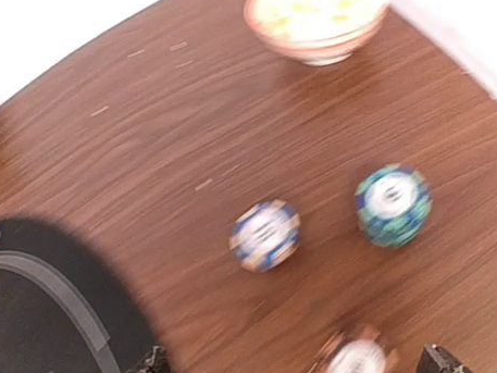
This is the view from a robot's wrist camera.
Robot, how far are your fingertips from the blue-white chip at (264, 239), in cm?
Roughly 14.7 centimetres
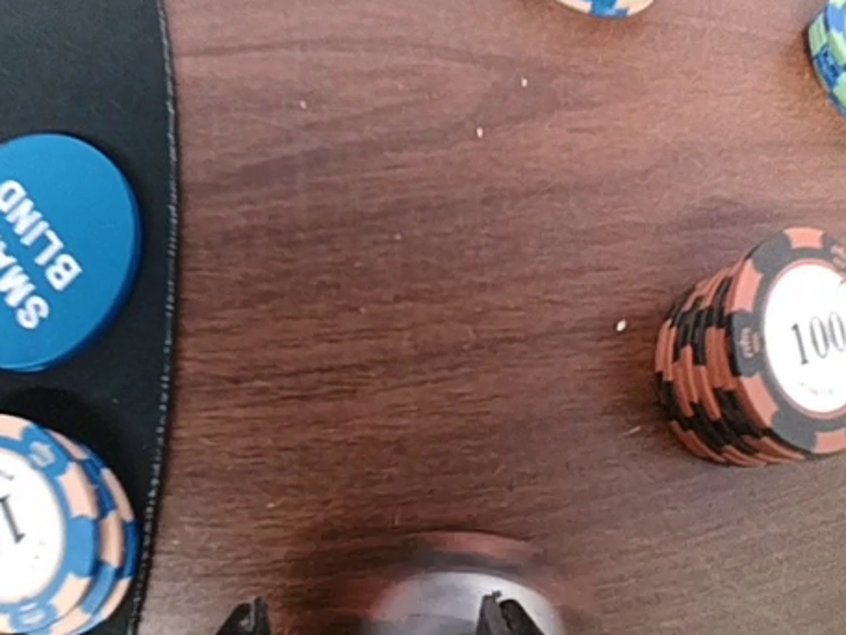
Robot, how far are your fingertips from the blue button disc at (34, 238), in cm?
Roughly 9.5 centimetres
